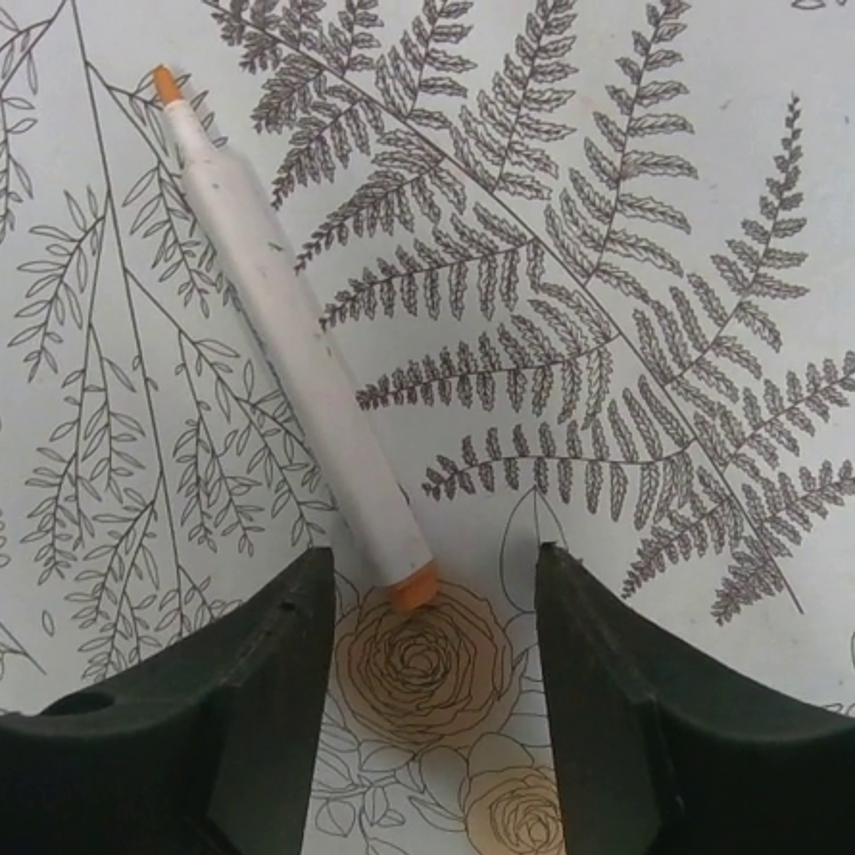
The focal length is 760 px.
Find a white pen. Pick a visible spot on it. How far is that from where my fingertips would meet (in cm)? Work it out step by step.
Where the fingertips would meet: at (435, 566), depth ≈ 14.9 cm
White pen: at (225, 196), depth ≈ 14.6 cm
Forward = object depth - fingertip depth = 14.6 - 14.9 = -0.3 cm
Right of the fingertips ≈ -4.1 cm
Down from the fingertips ≈ -7.2 cm
Straight-line distance = √(forward² + right² + down²) = √((-0.3)² + (-4.1)² + (-7.2)²) = 8.3 cm
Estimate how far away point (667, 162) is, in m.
0.139
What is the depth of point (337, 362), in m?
0.150
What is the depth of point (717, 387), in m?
0.144
